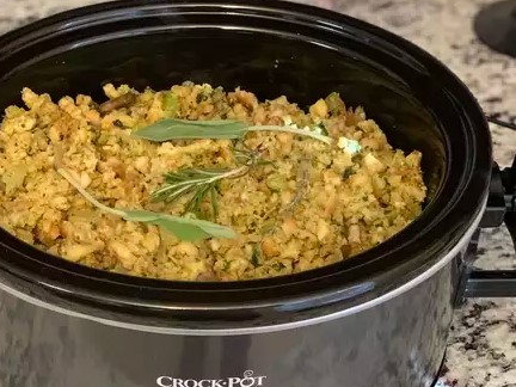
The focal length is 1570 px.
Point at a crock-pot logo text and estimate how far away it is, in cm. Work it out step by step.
Position in the image: (213, 384)
Opposite edges: (157, 384), (263, 382)
Apparent size = sqrt((263 - 157)**2 + (384 - 382)**2) = 106 px
Real size ~ 5.8 cm
Distance from the camera = focal length * real size / apparent size = 1570 * 5.8 / 106 = 85.9 cm
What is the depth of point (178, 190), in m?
0.96
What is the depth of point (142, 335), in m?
0.83
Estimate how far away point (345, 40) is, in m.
1.03
